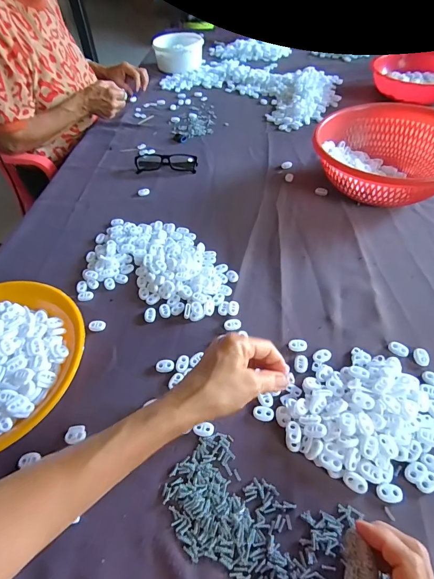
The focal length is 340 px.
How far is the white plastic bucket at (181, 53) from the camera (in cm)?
112.4
